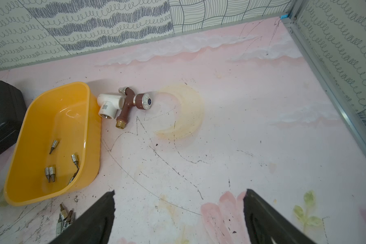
Is it a move to the right to line the TCP up with the white pipe fitting located at 109,105? -> no
The white pipe fitting located at 109,105: how far in front of the fingers, along the direction the hand points? Answer in cm. Leave out the unit. -> 25.4
